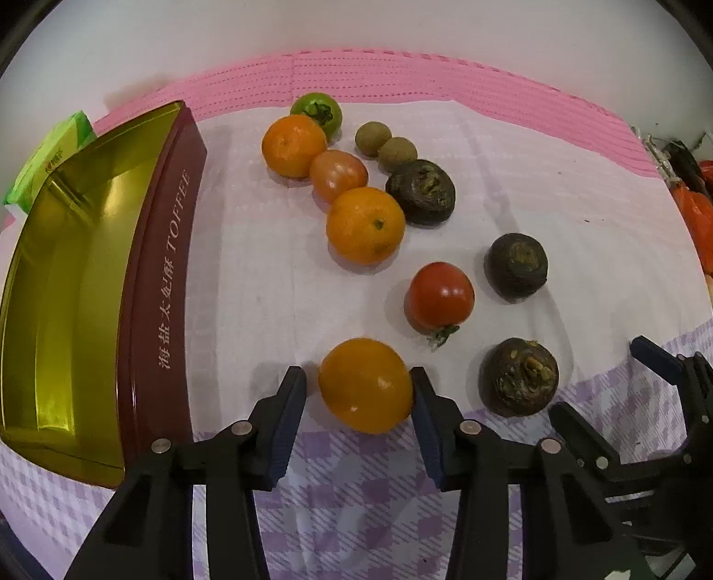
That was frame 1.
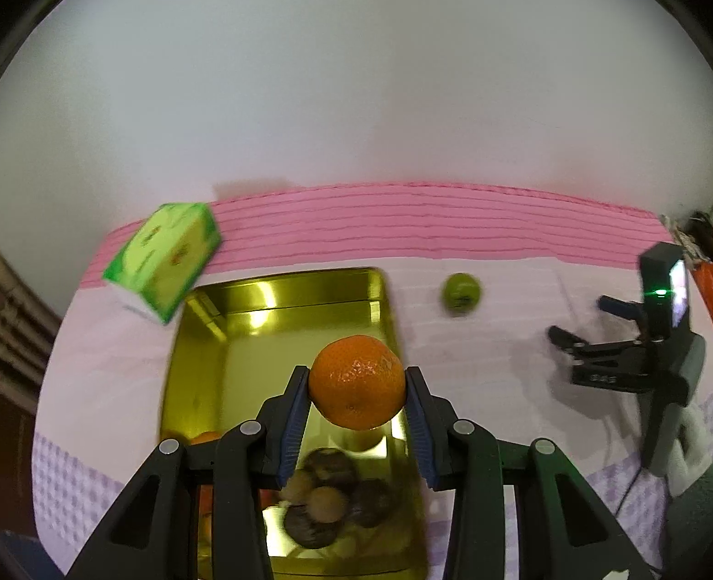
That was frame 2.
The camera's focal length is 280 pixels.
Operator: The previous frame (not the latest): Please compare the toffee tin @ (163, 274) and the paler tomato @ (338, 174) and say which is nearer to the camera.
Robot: The toffee tin.
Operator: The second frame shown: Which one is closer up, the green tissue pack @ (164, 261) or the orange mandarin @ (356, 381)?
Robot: The orange mandarin.
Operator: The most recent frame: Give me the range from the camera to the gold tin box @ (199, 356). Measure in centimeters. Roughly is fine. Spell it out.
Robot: Twenty-two centimetres.
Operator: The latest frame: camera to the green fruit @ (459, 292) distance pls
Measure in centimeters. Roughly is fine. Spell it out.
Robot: Twenty-four centimetres.
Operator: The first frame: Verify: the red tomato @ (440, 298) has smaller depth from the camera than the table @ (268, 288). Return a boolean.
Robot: True
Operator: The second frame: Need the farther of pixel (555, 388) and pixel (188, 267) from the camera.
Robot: Pixel (188, 267).
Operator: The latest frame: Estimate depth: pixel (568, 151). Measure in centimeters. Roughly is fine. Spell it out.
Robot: Thirty-one centimetres.
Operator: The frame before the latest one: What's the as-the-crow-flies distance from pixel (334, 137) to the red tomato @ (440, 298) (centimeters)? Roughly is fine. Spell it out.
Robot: Fourteen centimetres.
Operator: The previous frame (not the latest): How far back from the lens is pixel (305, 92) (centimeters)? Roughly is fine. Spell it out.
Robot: Twenty-one centimetres.
